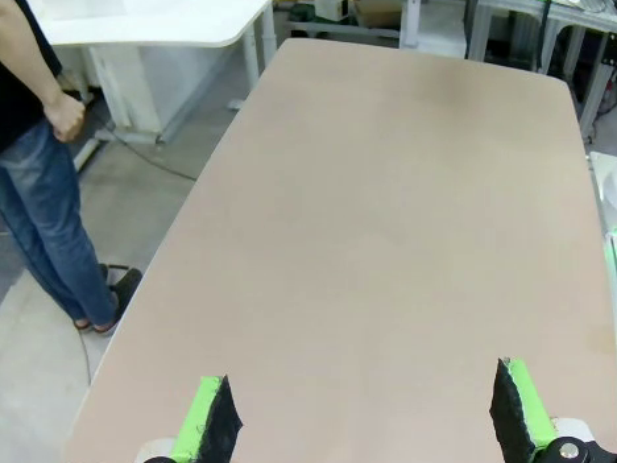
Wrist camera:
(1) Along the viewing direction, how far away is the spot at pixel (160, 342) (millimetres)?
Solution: 534 mm
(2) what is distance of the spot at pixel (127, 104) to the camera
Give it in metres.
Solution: 2.111 m
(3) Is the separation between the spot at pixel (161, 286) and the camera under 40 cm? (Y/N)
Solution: N
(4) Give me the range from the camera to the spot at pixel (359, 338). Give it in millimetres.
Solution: 528 mm
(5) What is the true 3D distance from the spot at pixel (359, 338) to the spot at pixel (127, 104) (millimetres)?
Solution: 1966 mm
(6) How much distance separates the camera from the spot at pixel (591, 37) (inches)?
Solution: 85.0 in
